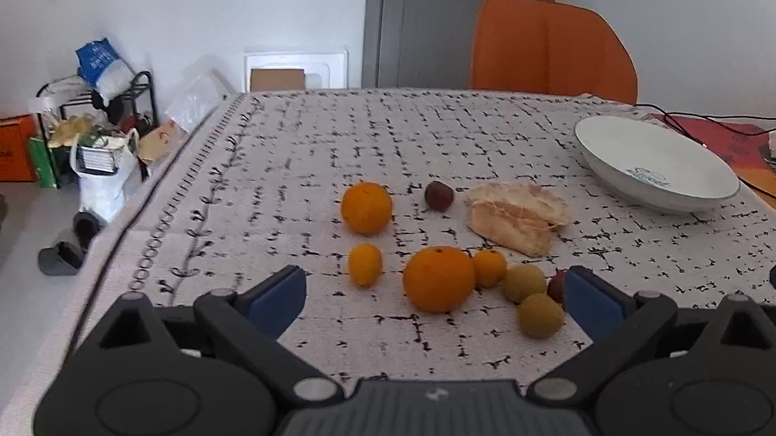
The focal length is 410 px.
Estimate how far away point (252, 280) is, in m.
0.235
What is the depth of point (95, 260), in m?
0.215
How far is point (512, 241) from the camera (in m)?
0.297
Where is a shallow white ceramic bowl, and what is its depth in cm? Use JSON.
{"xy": [655, 166], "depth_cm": 45.0}
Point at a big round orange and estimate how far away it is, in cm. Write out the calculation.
Position in the image: (438, 275)
Edges: (403, 279), (475, 279)
Apparent size = 475 - 403 = 72 px
Physical size ≈ 4.2 cm
Distance from the camera = focal length · physical size / apparent size = 410 · 4.2 / 72 = 23.9 cm
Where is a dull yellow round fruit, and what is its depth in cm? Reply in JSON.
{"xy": [539, 315], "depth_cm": 21.8}
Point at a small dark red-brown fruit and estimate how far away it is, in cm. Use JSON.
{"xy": [438, 196], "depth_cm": 33.1}
